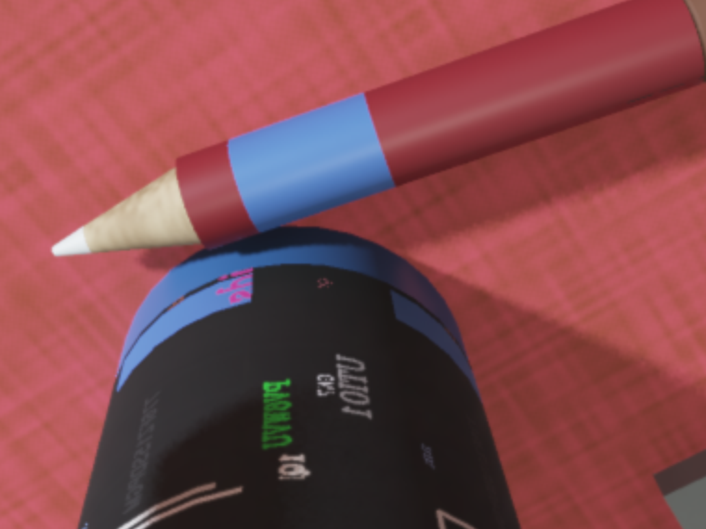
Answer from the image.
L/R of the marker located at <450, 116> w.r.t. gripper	Right
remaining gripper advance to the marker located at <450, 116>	69mm
